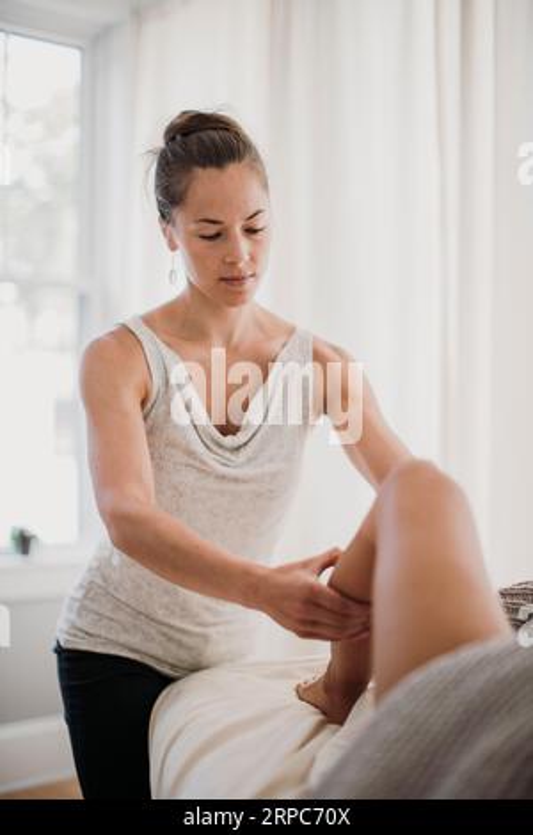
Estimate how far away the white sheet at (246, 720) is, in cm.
116.7
